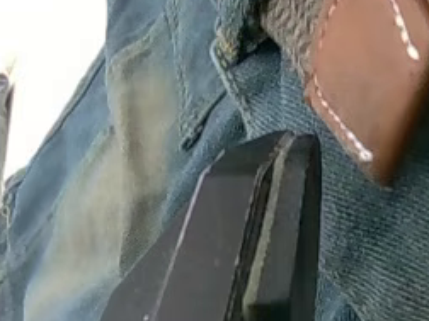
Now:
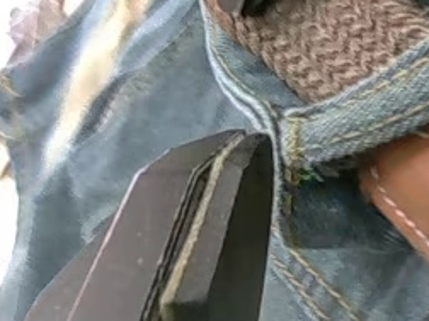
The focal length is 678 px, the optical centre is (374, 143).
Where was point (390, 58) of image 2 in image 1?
moved
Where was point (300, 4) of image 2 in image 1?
moved
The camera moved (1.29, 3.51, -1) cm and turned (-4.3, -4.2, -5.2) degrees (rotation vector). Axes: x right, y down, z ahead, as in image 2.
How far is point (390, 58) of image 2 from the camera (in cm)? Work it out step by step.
Match in image 1: it moved, so can't triangulate
Depth ≈ 12.0 cm
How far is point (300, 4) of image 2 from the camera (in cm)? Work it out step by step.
Match in image 1: it moved, so can't triangulate
Depth ≈ 13.4 cm
